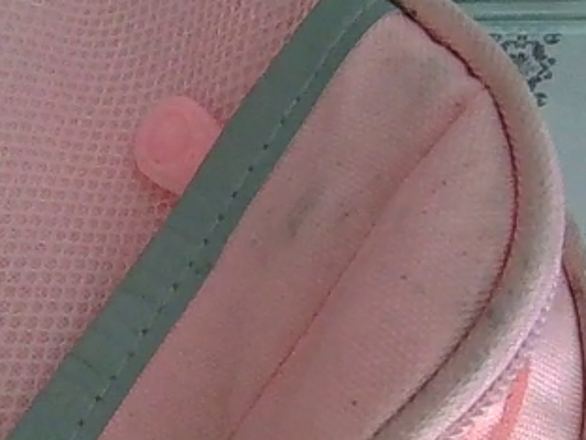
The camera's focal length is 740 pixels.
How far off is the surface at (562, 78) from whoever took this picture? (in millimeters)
about 716 mm
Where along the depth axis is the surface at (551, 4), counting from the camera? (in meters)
about 0.718 m
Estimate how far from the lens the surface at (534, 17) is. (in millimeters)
about 730 mm
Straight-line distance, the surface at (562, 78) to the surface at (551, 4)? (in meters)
about 0.067 m
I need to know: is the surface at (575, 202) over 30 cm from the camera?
yes
